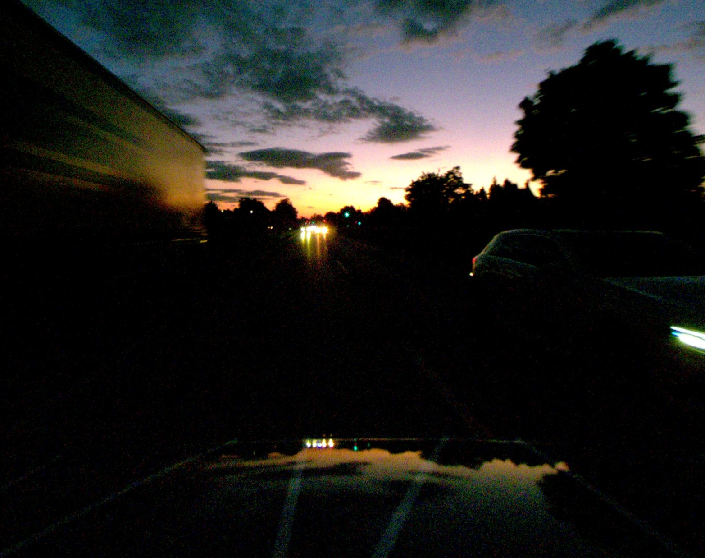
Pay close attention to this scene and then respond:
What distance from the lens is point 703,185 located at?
26003mm

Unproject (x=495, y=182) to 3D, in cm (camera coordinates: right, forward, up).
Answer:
(2176, 6442, 1490)

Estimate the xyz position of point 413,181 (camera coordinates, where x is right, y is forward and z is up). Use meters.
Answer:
(10.79, 72.98, 17.43)

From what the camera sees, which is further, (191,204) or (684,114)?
(684,114)

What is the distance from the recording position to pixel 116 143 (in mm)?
6055

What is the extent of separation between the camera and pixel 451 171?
6482cm

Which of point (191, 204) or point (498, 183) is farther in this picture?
point (498, 183)

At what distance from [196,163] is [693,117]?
101ft

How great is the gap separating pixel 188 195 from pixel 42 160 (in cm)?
585

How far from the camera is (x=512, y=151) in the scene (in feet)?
107

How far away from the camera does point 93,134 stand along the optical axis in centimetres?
535

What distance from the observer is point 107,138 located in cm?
573

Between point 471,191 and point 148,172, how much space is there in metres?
61.5

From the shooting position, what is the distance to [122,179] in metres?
6.31

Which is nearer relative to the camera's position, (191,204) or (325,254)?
(191,204)

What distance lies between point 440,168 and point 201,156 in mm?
59714

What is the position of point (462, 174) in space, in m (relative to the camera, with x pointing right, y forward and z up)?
(16.91, 64.01, 16.17)

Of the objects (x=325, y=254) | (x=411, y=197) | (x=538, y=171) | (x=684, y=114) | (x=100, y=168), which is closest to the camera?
(x=100, y=168)

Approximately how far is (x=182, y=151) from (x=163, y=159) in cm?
147

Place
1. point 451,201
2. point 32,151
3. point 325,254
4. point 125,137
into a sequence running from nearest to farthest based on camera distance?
point 32,151
point 125,137
point 325,254
point 451,201

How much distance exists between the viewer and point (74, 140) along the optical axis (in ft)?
16.1

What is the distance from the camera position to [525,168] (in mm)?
34889

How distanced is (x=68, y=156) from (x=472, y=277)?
5.87 meters
